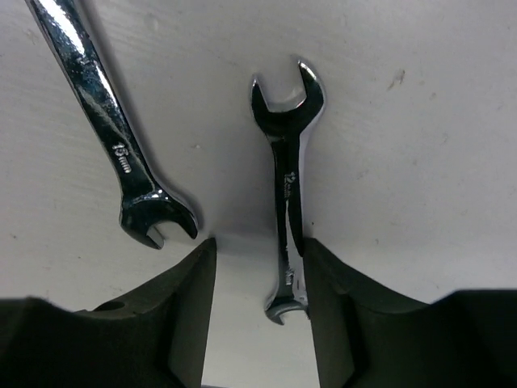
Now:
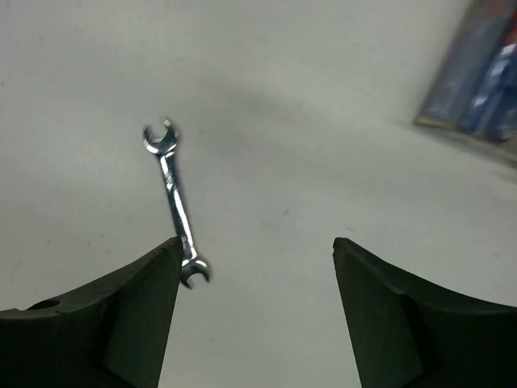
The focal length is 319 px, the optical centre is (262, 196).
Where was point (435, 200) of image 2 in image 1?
out of view
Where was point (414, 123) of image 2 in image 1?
out of view
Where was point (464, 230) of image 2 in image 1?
out of view
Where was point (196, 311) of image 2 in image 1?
hidden
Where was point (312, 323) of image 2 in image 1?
hidden
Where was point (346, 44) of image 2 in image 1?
out of view
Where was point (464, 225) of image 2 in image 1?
out of view
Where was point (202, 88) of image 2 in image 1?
out of view
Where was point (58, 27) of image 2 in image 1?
out of view
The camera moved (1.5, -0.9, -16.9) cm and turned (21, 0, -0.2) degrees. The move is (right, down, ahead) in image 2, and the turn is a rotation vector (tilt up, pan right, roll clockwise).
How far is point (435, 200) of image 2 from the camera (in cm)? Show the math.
Same point in image 1: out of view, so can't triangulate
Estimated depth ≈ 28.0 cm
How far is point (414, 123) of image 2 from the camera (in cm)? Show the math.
Same point in image 1: out of view, so can't triangulate
Estimated depth ≈ 25.9 cm
